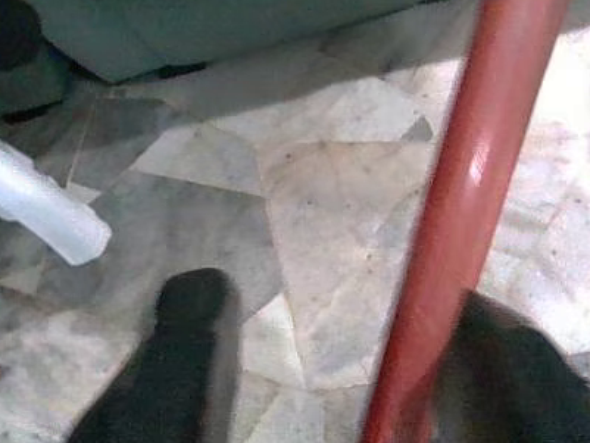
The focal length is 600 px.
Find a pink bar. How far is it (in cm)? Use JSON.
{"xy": [461, 212], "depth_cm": 8.3}
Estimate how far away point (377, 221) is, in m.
0.96
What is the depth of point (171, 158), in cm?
115.3
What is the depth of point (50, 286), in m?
1.14
